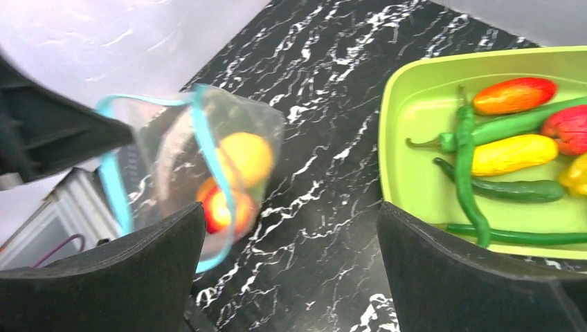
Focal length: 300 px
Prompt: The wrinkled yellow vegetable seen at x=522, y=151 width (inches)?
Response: 1.8

